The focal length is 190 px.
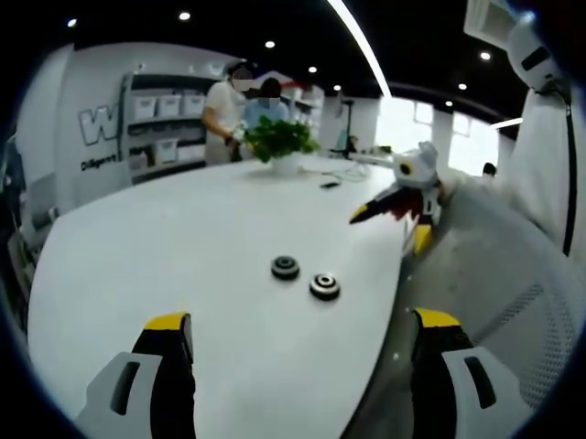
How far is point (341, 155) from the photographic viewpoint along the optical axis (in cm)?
221.5

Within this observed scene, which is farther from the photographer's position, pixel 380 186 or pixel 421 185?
pixel 380 186

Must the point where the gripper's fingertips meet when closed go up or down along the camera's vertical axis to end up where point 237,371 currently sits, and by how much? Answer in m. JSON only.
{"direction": "down", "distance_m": 0.086}

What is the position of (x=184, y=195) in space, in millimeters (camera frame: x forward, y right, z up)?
(623, -418, 110)

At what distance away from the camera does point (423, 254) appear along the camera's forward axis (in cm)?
32.2

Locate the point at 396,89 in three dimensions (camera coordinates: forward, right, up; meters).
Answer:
(3.766, 2.610, 3.619)

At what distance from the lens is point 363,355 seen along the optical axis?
6.72 inches

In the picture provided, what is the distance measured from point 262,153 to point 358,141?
15.336 feet

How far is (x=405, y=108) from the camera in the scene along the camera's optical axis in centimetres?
387.8

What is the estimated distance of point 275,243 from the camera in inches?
14.70

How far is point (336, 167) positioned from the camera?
1354mm

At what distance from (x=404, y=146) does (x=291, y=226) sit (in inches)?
201.08

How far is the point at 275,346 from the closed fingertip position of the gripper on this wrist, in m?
0.102

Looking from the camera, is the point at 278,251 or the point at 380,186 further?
the point at 380,186

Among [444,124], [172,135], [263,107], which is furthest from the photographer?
[444,124]

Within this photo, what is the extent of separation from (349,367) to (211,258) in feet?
0.886

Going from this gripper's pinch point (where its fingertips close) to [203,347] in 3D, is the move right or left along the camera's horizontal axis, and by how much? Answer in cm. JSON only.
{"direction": "left", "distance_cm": 10.7}

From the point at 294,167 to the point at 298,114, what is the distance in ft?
11.577

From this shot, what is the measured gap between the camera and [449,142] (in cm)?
355.1

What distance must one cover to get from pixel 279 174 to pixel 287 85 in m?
3.538

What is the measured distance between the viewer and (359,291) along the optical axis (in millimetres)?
267

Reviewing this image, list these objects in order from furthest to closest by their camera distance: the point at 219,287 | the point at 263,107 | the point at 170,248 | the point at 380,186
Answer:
1. the point at 263,107
2. the point at 380,186
3. the point at 170,248
4. the point at 219,287

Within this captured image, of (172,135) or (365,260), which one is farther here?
(172,135)

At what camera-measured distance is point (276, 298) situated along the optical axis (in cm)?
24.7

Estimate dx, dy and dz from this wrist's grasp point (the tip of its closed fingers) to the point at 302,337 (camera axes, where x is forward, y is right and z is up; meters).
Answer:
(0.079, 0.001, -0.067)

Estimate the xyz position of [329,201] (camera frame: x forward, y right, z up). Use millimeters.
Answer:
(625, 99, 76)

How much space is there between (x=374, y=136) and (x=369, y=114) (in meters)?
0.650
